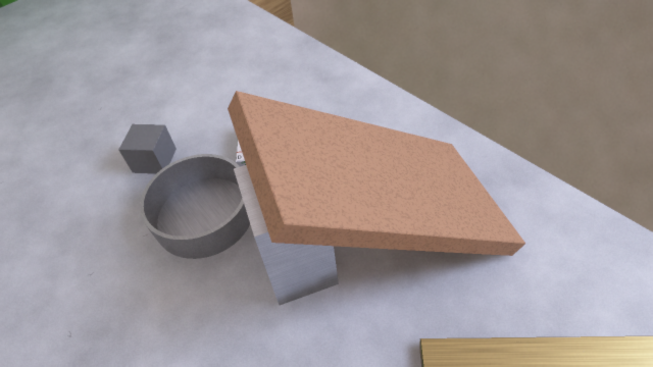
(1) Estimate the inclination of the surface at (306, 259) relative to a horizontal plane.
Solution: 90°
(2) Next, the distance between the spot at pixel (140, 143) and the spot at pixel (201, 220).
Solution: 8.4cm
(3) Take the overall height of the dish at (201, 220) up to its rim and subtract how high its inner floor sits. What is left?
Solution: 2.5cm
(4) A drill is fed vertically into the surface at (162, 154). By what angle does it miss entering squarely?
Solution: 90°
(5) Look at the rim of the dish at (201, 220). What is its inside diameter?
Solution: 7.3cm
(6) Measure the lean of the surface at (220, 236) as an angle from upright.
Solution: 2°
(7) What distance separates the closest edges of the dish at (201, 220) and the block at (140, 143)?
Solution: 2.1cm
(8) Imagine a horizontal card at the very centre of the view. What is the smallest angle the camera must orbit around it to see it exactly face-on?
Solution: 40°
